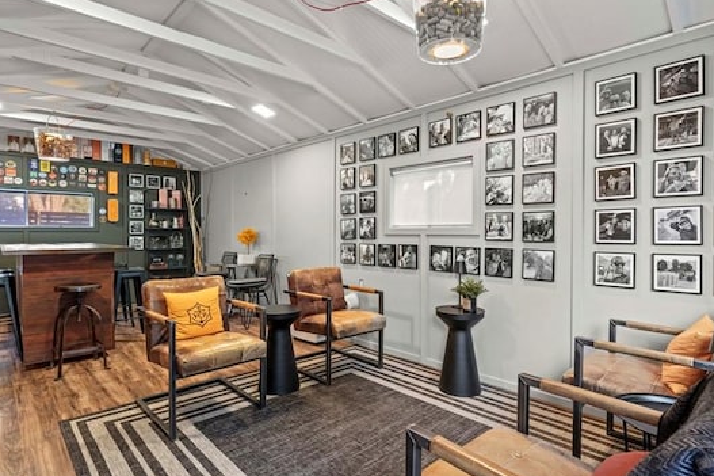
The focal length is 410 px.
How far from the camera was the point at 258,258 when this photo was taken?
242 inches

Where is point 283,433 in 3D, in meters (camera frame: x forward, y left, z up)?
(2.66, 0.48, -1.28)

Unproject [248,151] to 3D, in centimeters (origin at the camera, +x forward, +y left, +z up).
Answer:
(636, 170, 136)

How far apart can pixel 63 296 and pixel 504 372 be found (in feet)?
14.0

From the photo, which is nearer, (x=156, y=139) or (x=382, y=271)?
(x=382, y=271)

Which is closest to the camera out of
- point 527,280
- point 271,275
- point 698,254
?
point 698,254

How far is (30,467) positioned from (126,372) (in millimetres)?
1617

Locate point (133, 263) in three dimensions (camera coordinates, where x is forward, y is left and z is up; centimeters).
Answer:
(734, 405, -47)

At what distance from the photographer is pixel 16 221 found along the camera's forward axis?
6351 mm

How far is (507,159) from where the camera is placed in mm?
3410

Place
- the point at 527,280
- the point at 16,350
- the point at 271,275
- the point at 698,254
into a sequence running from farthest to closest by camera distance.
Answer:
the point at 271,275 → the point at 16,350 → the point at 527,280 → the point at 698,254

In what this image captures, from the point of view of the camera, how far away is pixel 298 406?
3080 mm

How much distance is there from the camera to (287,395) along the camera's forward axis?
129 inches

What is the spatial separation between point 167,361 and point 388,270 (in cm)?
241

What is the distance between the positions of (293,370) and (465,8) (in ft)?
9.17

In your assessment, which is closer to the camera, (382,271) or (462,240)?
(462,240)

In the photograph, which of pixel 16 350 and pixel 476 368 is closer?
pixel 476 368

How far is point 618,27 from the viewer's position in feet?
8.58

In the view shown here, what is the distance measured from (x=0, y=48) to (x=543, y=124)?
4590 millimetres

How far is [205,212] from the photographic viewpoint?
7986 millimetres

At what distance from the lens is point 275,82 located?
4.41m

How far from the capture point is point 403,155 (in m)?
4.22

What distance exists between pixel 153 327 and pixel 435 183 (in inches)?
110
